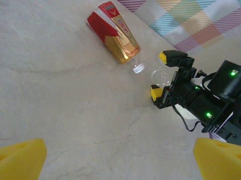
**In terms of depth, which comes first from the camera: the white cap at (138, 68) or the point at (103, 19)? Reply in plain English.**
I'd say the point at (103, 19).

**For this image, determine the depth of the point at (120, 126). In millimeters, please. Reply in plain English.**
I'd estimate 336 mm.

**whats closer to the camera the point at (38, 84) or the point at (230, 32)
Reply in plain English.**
The point at (38, 84) is the nearer one.

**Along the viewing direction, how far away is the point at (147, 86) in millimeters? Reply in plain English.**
Approximately 448 mm.

